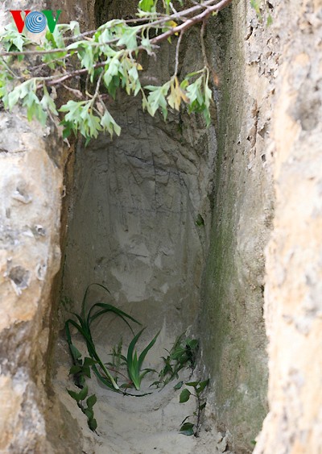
Tell me how far into the scene the green leaf at column 157, row 99 sits, measured from the camera. In feet, please.
Answer:
7.2 feet
If you stretched a string from the green leaf at column 157, row 99 straight to the green plant sprout at column 88, row 335, how long would it be? In feet, please.
Answer:
3.5 feet
Determine the physical width of the green plant sprout at column 88, row 335. In feet, please.
Answer:
0.7 feet
